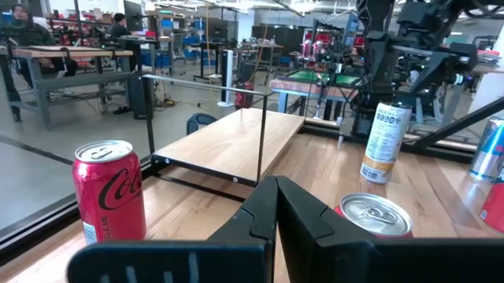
est. length of the can:
161 millimetres
depth at the can:
480 millimetres
the can span across:
58 millimetres
